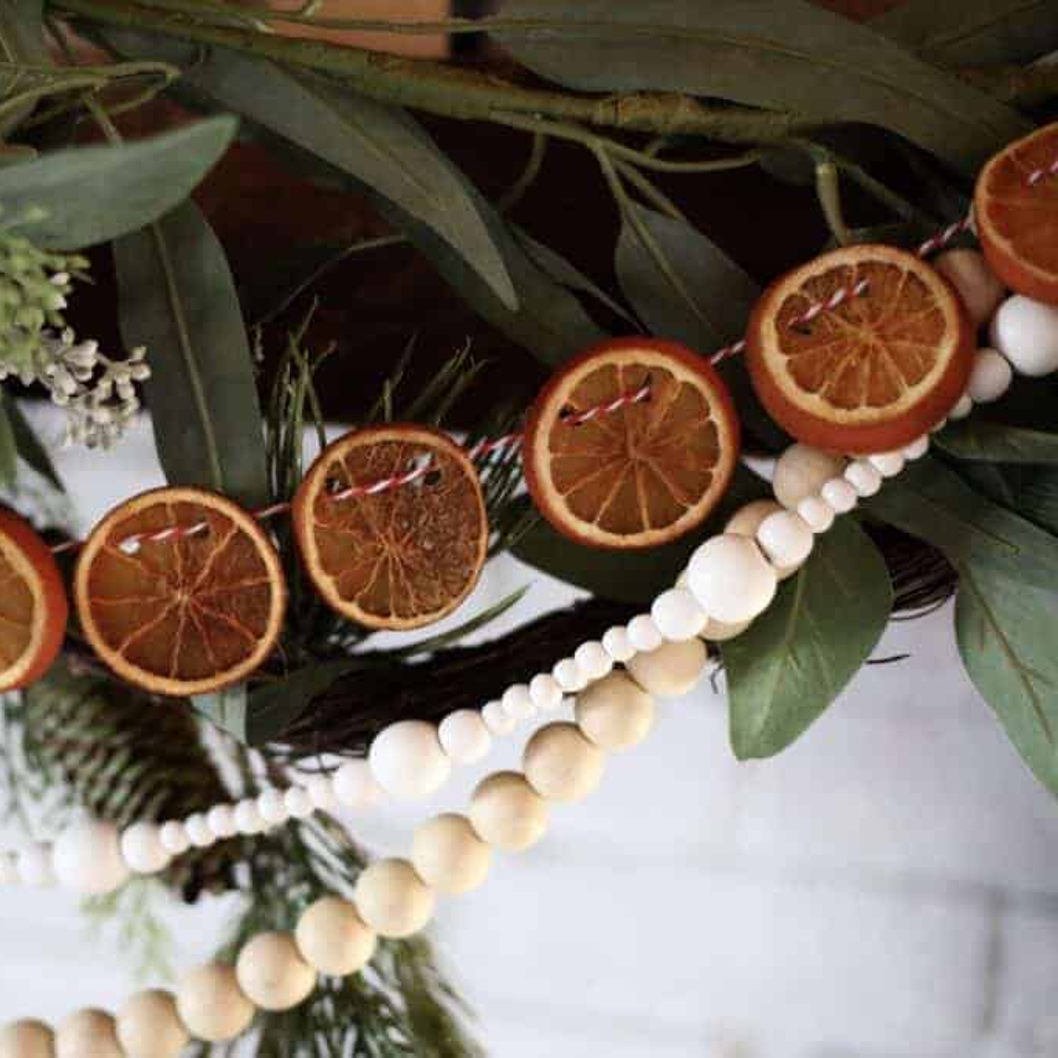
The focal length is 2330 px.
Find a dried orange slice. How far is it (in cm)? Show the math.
Pixel: (860, 349)
Edges: (748, 367), (975, 330)
Size in pixels = sqrt((975 - 748)^2 + (367 - 330)^2) = 230 px
True size: about 6.7 cm
Distance = focal length * true size / size in pixels = 2330 * 6.7 / 230 = 67.9 cm
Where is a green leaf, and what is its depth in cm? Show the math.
Pixel: (194, 353)
Edges: (158, 220), (233, 498)
Size in pixels = sqrt((233 - 158)^2 + (498 - 220)^2) = 288 px
True size: about 8.8 cm
Distance = focal length * true size / size in pixels = 2330 * 8.8 / 288 = 71.2 cm
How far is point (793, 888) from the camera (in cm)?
93.6
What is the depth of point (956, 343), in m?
0.67
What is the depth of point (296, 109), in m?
0.70
